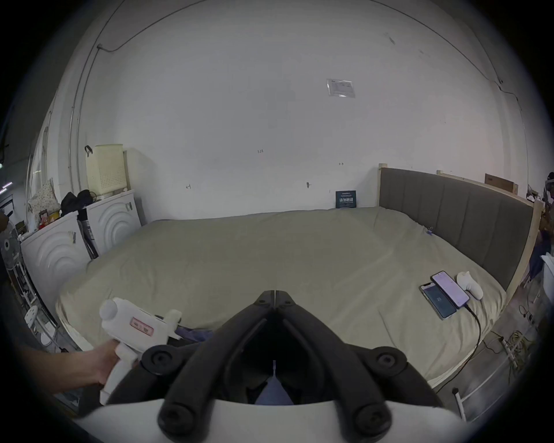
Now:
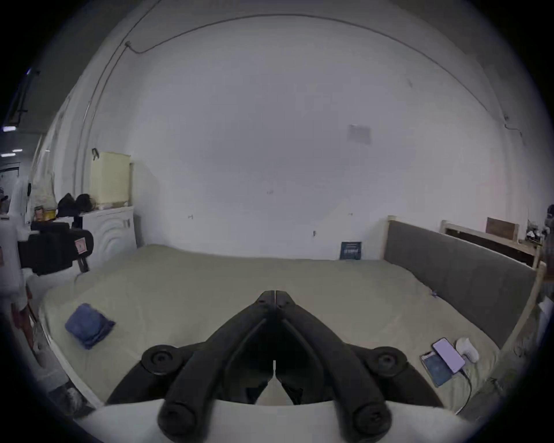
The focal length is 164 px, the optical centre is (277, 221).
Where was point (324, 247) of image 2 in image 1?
[318, 198]
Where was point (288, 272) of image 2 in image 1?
[285, 221]
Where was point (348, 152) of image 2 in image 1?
[332, 105]
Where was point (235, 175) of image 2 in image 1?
[225, 140]
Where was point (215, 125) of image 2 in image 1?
[200, 98]
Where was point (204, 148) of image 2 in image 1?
[192, 121]
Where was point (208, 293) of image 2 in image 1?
[211, 246]
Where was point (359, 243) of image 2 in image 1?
[353, 192]
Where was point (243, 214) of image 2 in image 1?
[237, 175]
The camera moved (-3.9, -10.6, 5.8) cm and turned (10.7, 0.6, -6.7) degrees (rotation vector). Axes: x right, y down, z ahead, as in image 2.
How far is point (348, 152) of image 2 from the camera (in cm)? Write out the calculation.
Same point in image 1: (332, 105)
Lens distortion: too large to triangulate
Estimated depth ~ 109.2 cm
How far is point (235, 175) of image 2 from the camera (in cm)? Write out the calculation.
Same point in image 1: (225, 140)
Lens distortion: too large to triangulate
Estimated depth ~ 115.3 cm
